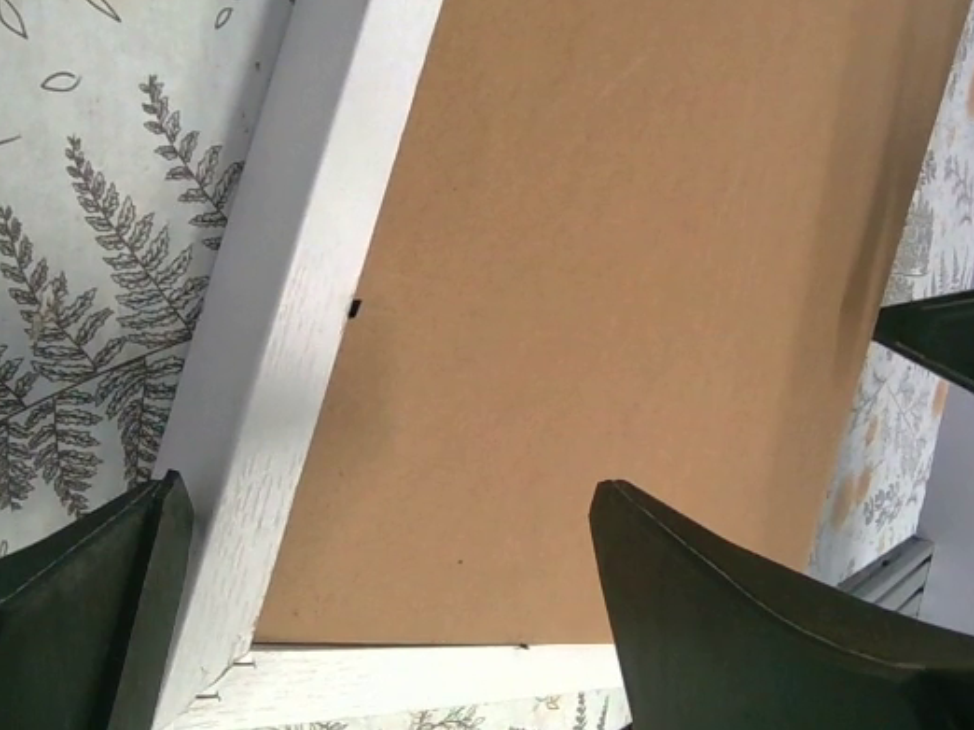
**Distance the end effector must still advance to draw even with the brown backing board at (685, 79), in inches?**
~5.4 in

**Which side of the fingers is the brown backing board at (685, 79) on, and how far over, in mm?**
85 mm to the right

